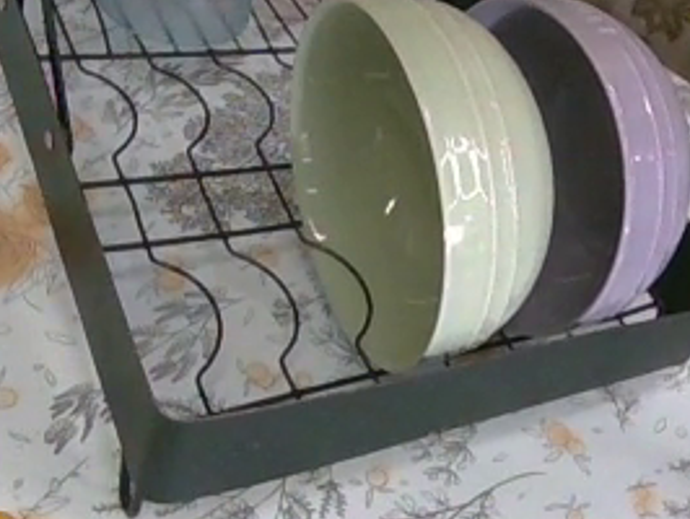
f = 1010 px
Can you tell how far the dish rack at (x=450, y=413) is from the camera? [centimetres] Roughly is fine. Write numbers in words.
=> Forty-one centimetres.
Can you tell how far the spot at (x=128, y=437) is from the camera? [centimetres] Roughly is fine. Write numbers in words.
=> Thirty-seven centimetres.
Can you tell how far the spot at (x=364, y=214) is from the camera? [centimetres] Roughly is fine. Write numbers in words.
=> Forty-seven centimetres.
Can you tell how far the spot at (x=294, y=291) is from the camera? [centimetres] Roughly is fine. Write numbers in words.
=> Forty-nine centimetres.
